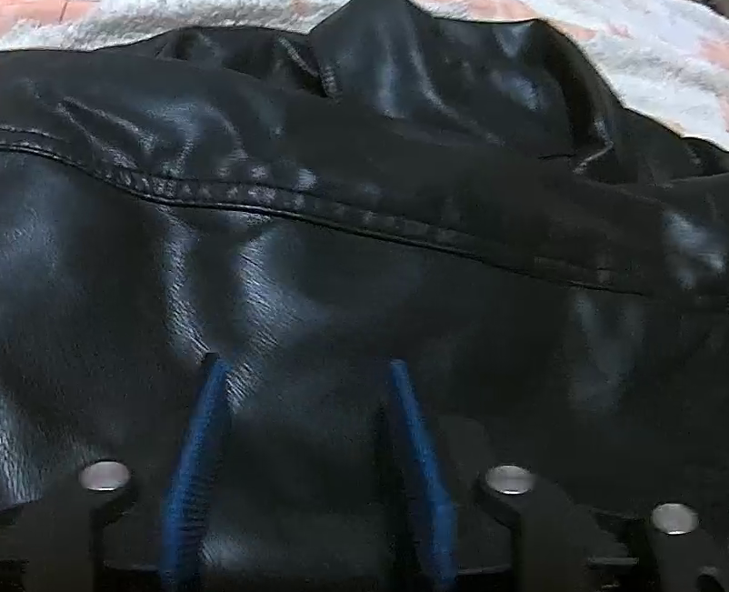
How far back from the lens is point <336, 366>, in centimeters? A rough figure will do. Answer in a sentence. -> The z-distance from the camera to point <336, 366> is 13 centimeters.
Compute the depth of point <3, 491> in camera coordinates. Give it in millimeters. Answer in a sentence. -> Relative to the camera, point <3, 491> sits at a depth of 89 millimeters.
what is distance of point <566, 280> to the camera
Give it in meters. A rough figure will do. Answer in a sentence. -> In camera coordinates, point <566, 280> has a depth of 0.18 meters.
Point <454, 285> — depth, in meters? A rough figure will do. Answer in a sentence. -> The distance between the lens and point <454, 285> is 0.16 meters.
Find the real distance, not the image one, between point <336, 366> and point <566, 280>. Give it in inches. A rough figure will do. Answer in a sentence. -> The Euclidean distance from point <336, 366> to point <566, 280> measures 4 inches.
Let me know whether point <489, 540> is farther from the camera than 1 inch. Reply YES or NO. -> YES
